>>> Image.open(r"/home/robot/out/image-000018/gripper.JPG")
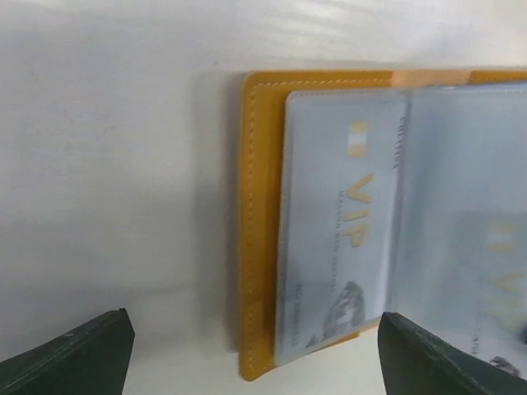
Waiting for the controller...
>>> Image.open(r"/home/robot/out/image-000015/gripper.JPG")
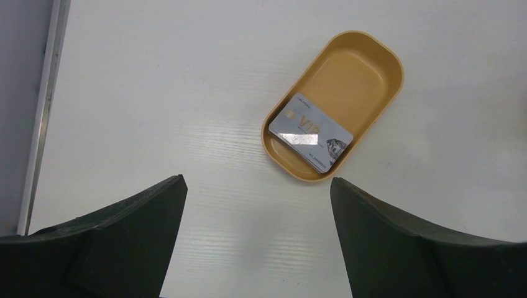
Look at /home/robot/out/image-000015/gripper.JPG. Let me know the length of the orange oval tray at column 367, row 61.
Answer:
It's about 192 mm long.
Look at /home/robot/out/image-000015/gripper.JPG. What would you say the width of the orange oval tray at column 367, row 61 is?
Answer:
Close to 107 mm.
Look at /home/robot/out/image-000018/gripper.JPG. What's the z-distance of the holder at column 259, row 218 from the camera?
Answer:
Its depth is about 151 mm.
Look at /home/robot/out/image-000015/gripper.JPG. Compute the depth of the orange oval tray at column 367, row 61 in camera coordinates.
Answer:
352 mm from the camera.
